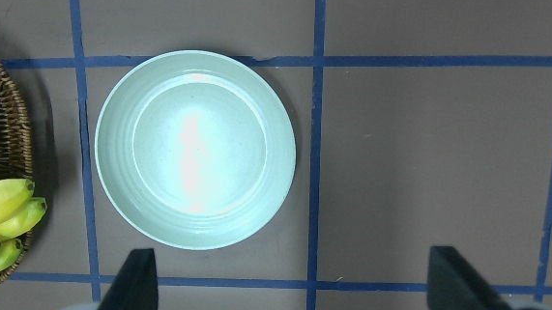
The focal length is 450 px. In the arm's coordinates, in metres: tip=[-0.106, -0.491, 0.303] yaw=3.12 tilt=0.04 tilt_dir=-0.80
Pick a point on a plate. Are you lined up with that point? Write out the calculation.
Plate: at (196, 151)
Where the gripper would land: (286, 136)
Offset right in the picture: about -0.091 m
Offset up in the picture: about -0.017 m
Picture right, in the arm's axes = (cos(yaw), sin(yaw)) = (cos(3.12), sin(3.12)) = (-1.000, 0.022)
Picture up, in the arm's axes = (-sin(yaw), cos(yaw)) = (-0.022, -1.000)
Move = offset right * picture right + offset up * picture up = -0.091 * (-1.000, 0.022) + (-0.017) * (-0.022, -1.000) = (0.091, 0.015) m
Target = tip + move = (-0.106, -0.491) + (0.091, 0.015) = (-0.015, -0.476) m
Distance to move = sqrt(0.091^2 + 0.015^2) = 0.092 m
Lined up (within 0.02 m)? 0.092 >= 0.02, so no
